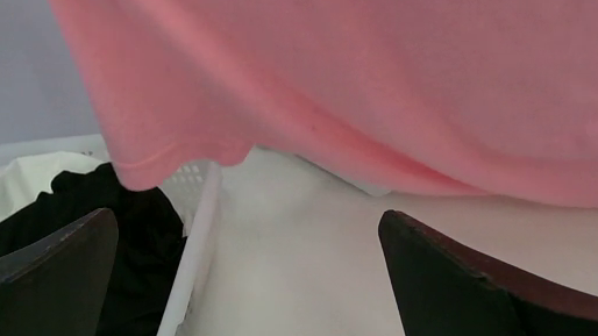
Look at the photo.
> Where's the t-shirt at column 349, row 22 relative to the claw, left or right?
Right
> In the direction the fingers point, how far is the t-shirt at column 349, row 22 ahead of the jaws? Use cm.
14.0 cm
